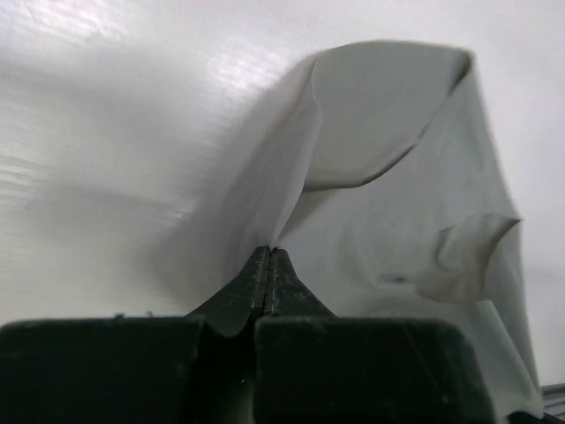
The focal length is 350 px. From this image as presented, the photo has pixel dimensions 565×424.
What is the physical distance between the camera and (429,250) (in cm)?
27.9

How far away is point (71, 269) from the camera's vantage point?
16.4 cm

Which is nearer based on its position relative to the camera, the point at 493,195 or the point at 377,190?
the point at 377,190

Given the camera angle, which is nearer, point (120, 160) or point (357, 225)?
point (120, 160)

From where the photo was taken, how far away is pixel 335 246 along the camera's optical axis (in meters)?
0.234

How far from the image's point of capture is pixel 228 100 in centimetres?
16.7

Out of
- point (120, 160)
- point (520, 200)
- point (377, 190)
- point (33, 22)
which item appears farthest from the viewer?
point (520, 200)

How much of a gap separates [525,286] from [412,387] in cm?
43.5

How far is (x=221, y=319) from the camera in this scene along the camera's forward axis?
7.4 centimetres

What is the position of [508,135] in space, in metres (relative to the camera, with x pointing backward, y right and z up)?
(-0.270, 0.176, 0.064)

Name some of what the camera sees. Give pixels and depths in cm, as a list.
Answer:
- cloth [397, 195]: 24.1 cm

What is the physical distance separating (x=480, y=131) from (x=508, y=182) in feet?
0.232

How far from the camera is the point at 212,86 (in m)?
0.161

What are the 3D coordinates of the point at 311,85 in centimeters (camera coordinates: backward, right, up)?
(-18.3, 1.4, 7.0)

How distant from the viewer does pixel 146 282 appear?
0.601 ft

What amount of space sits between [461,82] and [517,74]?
58 millimetres

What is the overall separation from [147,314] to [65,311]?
3.9 cm

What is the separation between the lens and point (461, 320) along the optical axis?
1.090 ft
